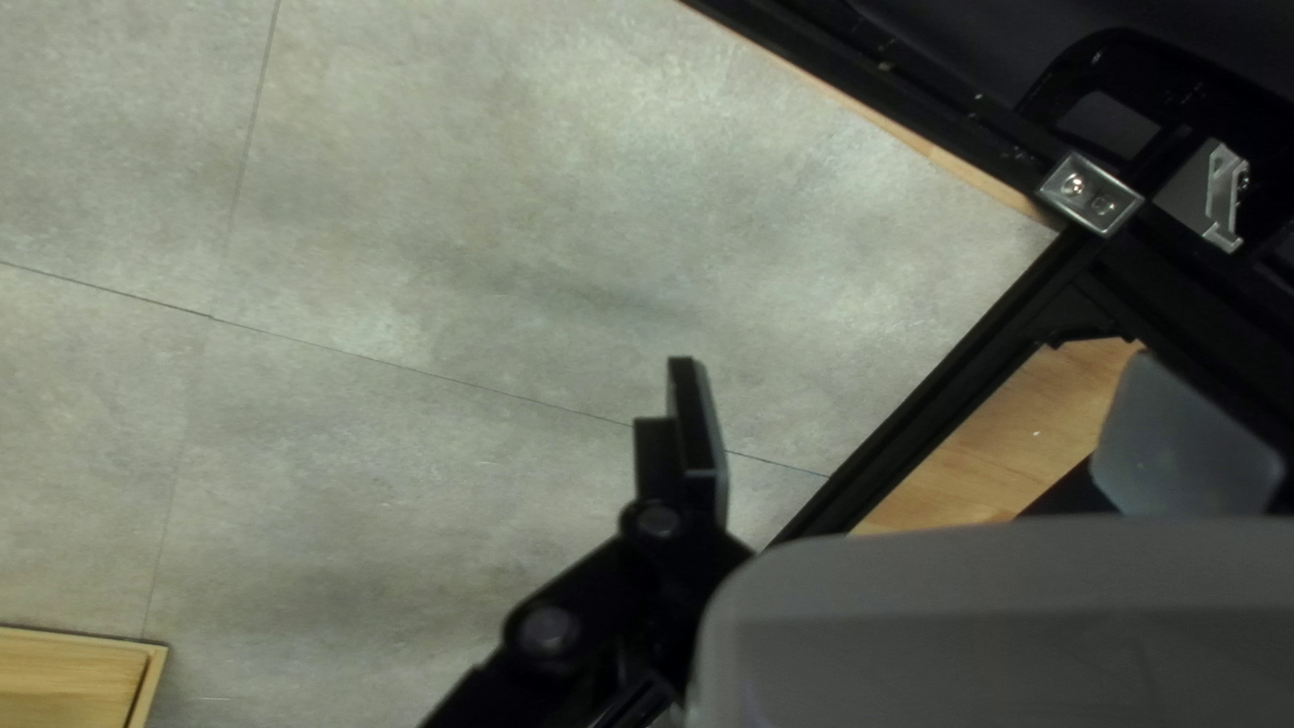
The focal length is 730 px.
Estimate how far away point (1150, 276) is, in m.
0.280
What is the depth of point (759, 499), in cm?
39.4
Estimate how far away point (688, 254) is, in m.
0.283
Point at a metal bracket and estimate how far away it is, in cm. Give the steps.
Location: (1092, 195)
Edges: (1052, 171), (1124, 220)
Size in pixels = √((1124 − 1052)² + (220 − 171)²) = 87 px
Physical size ≈ 3.3 cm
Depth = focal length × physical size ÷ size in pixels = 730 × 3.3 ÷ 87 = 27.7 cm
